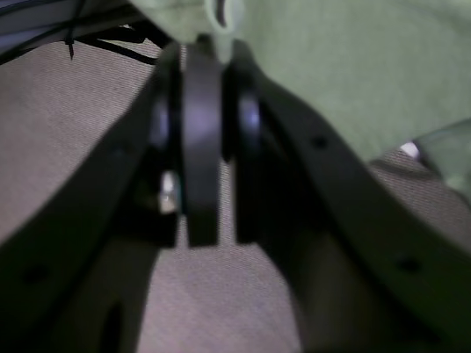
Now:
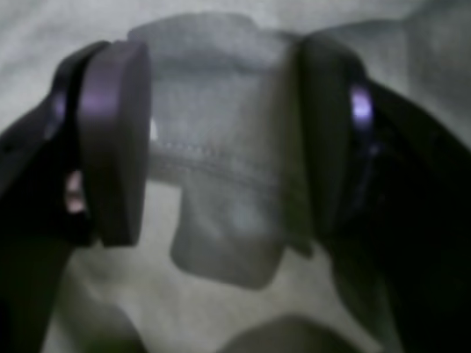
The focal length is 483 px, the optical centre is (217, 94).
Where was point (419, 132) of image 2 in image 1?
on the gripper
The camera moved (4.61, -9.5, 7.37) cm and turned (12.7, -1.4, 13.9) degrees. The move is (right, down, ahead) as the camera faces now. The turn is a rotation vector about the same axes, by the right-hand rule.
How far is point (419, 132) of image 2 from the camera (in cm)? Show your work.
Match in image 1: it moves with the camera, so can't triangulate
Estimated depth ≈ 8.0 cm
